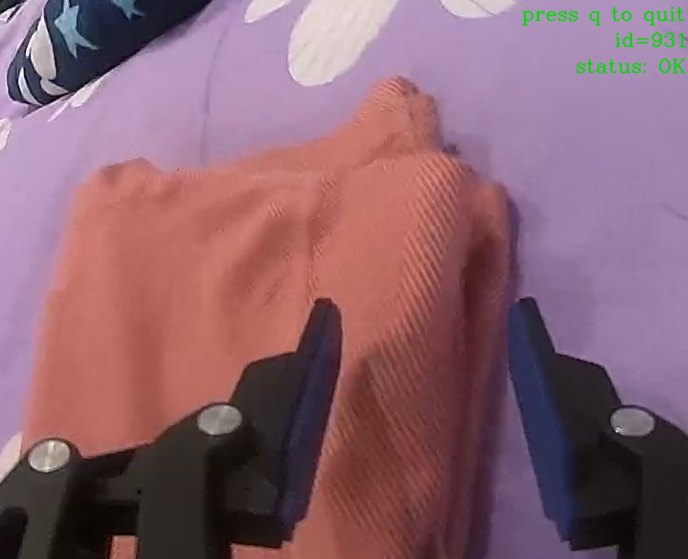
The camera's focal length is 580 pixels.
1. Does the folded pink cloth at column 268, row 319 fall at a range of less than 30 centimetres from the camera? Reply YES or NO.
YES.
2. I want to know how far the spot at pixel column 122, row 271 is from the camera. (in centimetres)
21.9 centimetres.
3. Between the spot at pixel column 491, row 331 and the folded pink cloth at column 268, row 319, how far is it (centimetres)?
7.1 centimetres.
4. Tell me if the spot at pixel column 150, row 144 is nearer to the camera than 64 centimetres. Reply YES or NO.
YES.
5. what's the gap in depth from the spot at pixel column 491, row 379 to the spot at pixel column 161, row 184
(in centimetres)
8.2 centimetres.
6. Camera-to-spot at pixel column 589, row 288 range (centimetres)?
13.9 centimetres.
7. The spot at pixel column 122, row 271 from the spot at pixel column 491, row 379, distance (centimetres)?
14.9 centimetres.
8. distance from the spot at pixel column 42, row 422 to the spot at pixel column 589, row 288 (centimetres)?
20.4 centimetres.
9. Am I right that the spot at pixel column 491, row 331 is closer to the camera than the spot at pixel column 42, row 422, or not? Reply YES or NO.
YES.
